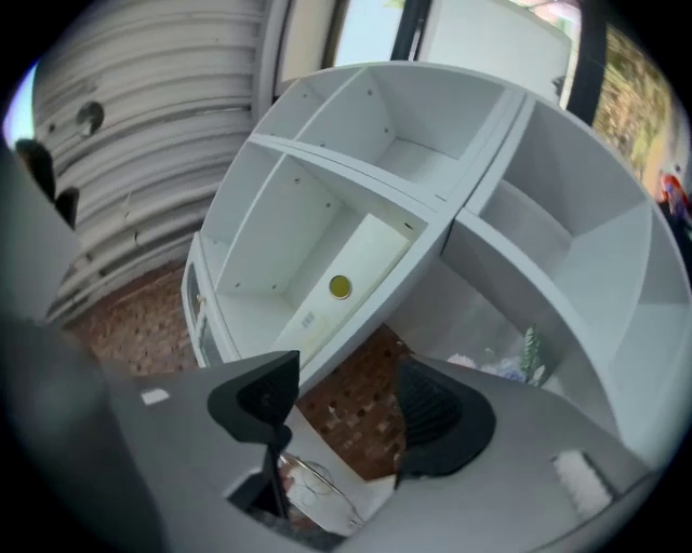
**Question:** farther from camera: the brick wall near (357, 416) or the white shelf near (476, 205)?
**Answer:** The brick wall.

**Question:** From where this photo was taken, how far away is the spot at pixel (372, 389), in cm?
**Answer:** Approximately 65cm.

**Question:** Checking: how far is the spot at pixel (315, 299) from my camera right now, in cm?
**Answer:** Approximately 19cm.

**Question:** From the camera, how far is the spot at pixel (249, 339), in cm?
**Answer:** Approximately 32cm.

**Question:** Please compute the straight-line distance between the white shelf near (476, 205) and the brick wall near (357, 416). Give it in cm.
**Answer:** Approximately 81cm.

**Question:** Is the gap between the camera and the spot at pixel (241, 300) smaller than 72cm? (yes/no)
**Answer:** Yes.

